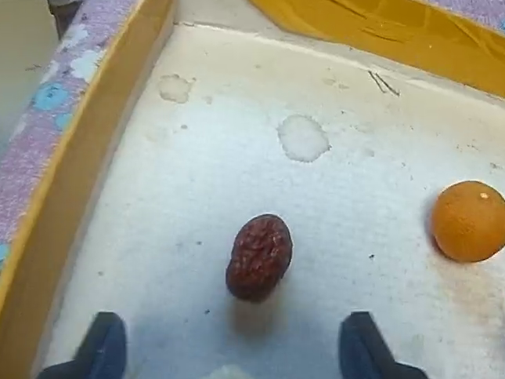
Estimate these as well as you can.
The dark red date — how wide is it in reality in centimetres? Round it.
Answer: 2 cm
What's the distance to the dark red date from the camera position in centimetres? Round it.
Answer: 15 cm
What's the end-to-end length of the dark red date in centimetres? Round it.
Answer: 3 cm
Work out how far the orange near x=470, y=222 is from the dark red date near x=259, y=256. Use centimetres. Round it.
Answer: 8 cm
